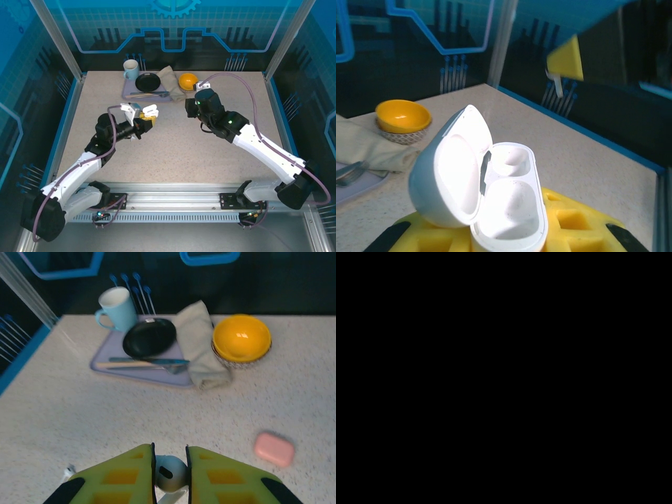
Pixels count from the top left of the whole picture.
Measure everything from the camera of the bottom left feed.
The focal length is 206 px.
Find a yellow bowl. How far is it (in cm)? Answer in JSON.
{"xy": [241, 338], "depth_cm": 44.2}
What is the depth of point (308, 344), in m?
0.45
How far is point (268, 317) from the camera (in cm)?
52.7
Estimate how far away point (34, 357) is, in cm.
65.4
